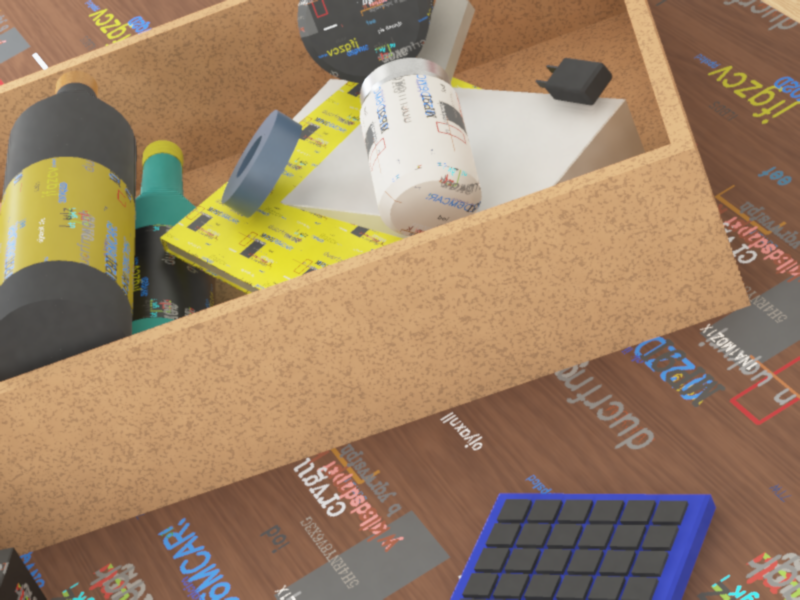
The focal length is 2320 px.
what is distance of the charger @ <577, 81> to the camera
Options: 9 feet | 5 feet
5 feet
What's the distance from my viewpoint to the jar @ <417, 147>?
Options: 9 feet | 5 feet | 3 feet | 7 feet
5 feet
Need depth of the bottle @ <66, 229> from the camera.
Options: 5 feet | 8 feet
5 feet
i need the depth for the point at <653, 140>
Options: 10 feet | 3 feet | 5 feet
5 feet
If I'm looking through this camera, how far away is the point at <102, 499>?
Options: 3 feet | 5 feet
5 feet
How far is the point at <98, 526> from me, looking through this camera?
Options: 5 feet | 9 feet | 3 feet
5 feet
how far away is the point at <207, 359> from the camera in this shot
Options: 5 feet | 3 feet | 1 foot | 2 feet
5 feet
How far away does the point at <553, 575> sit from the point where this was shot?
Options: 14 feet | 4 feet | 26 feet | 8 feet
4 feet
